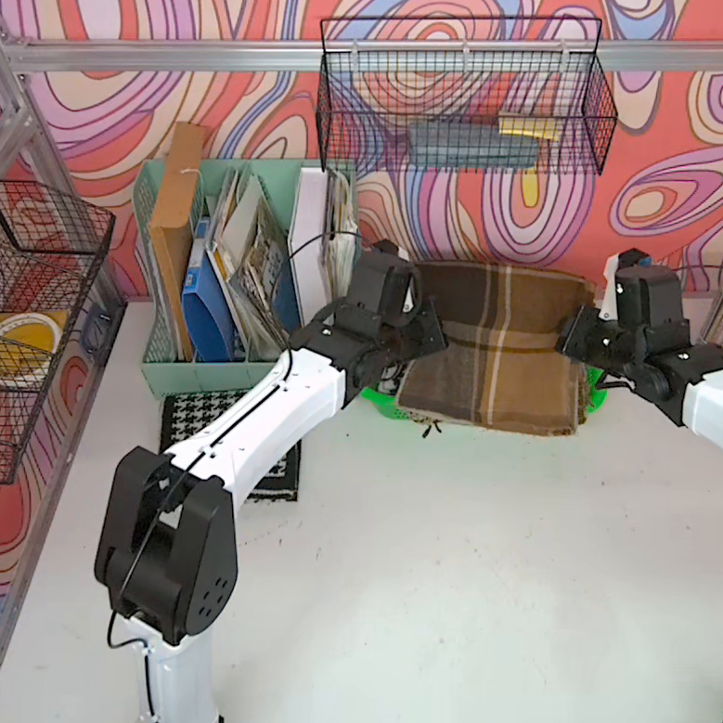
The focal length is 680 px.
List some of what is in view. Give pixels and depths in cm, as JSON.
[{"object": "brown cardboard folder", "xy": [173, 232], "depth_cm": 84.7}, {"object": "blue folder", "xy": [212, 331], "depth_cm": 98.0}]
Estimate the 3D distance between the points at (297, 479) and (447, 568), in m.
0.246
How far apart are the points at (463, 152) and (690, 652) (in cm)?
68.0
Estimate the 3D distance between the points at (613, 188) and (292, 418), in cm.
75.5
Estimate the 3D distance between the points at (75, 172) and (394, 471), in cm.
67.6
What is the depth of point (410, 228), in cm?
116.3
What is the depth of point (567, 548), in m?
0.934
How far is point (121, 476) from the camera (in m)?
0.503
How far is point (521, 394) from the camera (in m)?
0.913
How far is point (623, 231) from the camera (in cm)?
115.1
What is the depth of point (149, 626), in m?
0.533
